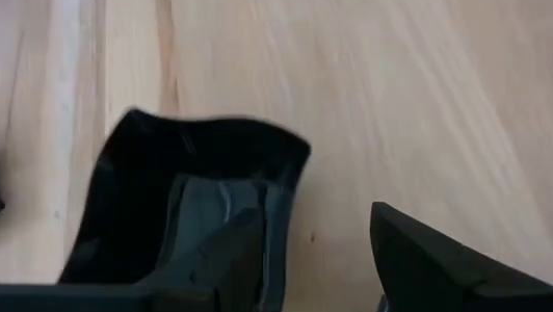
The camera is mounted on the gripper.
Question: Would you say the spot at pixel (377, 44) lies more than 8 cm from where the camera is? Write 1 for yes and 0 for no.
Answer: 1

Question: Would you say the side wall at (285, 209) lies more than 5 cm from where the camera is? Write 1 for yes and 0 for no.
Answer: 1

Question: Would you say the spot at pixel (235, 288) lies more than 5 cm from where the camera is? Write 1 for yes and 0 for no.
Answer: 1

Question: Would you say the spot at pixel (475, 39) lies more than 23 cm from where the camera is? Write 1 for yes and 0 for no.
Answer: 0

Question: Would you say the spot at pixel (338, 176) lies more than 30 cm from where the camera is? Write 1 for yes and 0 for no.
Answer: 0

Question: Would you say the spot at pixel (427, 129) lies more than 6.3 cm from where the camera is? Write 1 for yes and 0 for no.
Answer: 1

